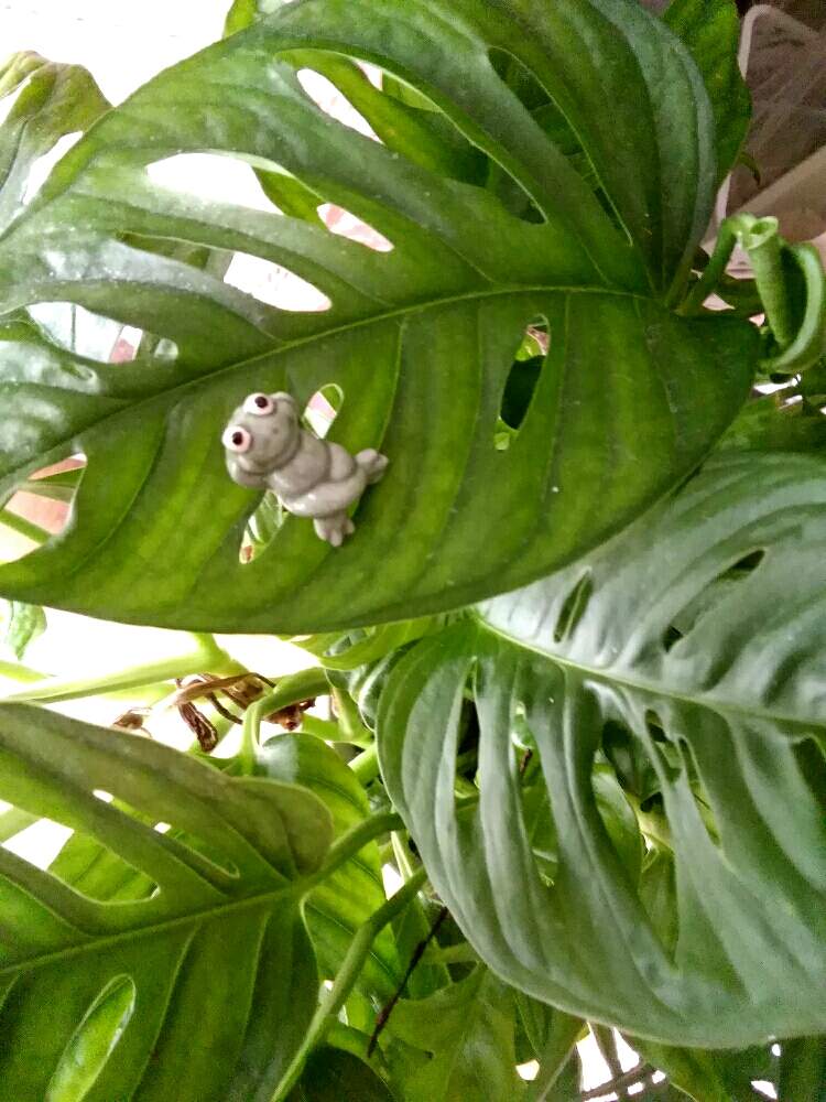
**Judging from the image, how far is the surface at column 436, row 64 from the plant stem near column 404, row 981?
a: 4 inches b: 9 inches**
b

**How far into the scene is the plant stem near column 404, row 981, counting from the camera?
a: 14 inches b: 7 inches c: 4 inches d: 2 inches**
a

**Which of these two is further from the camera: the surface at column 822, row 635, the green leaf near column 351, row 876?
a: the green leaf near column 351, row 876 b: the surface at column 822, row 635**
a

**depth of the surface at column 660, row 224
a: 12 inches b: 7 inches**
a

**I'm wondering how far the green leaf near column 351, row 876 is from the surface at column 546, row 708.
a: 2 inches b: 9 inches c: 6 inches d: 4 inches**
d

